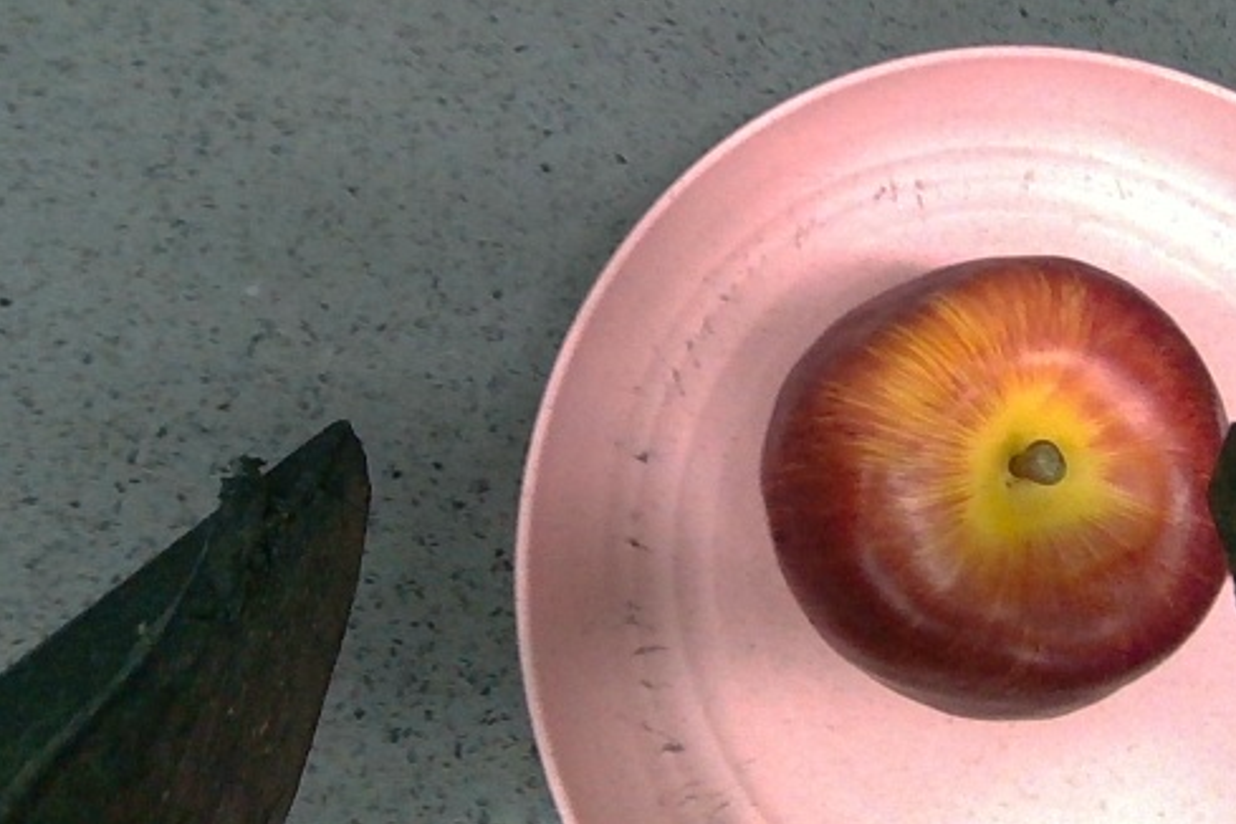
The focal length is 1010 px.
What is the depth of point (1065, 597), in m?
0.152
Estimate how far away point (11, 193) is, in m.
0.237
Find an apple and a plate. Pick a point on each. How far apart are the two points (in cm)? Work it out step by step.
Apple: at (992, 448), depth ≈ 15.7 cm
Plate: at (703, 734), depth ≈ 20.1 cm
Offset in the image plane ≈ 7.8 cm
Depth offset = 20.1 - 15.7 = 4.4 cm
Distance = √(offset in the image plane² + depth offset²) = √(7.8² + 4.4²) = 9.0 cm
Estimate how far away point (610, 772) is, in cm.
18.6
